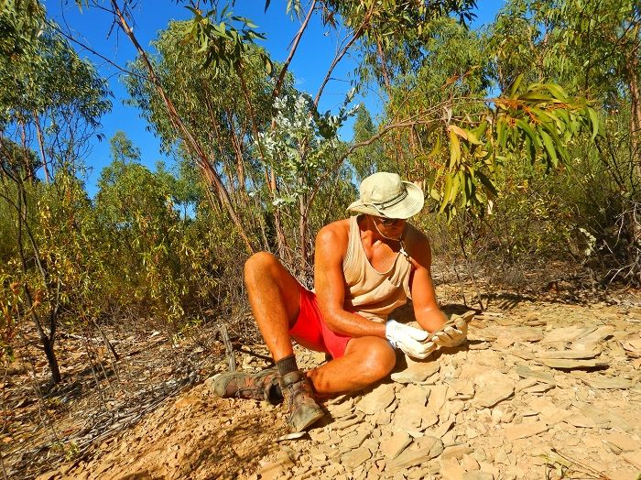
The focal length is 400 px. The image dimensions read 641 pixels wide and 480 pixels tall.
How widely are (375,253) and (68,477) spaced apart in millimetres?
1766

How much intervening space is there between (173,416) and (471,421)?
1.46 meters

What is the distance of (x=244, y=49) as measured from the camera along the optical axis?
2.27 metres

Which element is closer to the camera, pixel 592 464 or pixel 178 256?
pixel 592 464

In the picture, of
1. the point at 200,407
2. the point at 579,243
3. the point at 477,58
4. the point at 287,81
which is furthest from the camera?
the point at 287,81

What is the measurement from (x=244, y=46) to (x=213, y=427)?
198 centimetres

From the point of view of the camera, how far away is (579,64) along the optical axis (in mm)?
3422

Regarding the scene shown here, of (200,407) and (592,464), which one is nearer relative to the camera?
(592,464)

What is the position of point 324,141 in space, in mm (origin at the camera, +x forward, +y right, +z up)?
(2395, 24, 584)

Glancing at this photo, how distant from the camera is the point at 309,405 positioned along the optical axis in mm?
1723

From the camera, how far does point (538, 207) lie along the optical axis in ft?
10.4

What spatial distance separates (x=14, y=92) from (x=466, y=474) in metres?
6.23

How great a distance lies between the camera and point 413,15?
10.7ft

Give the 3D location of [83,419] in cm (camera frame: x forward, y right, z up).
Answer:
(244, -143, -108)

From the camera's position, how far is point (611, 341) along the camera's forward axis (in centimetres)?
189

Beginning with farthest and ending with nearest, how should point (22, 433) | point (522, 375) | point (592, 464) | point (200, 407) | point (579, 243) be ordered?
point (579, 243), point (22, 433), point (200, 407), point (522, 375), point (592, 464)

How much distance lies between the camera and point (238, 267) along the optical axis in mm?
3596

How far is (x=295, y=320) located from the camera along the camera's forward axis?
83.9 inches

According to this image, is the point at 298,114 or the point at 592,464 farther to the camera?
the point at 298,114

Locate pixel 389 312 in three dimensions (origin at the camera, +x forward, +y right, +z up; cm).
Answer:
(219, 38, -40)

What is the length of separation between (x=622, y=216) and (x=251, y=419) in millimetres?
2828

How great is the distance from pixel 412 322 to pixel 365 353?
0.53m

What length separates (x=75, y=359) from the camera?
3848 millimetres
